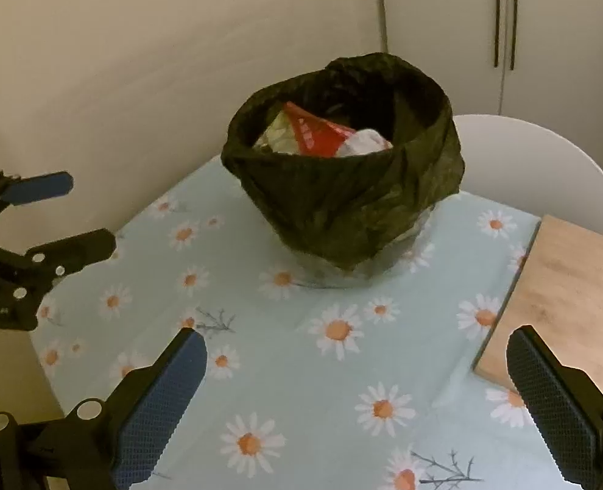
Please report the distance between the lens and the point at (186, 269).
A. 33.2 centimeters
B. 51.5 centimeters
B
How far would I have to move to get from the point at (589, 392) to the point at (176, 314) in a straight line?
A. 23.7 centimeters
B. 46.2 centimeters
B
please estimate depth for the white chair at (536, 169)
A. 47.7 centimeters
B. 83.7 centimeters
A
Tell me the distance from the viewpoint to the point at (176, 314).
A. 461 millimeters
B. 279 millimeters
A
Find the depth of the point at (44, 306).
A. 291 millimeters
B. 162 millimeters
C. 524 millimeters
C
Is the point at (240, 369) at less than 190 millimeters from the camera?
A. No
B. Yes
A
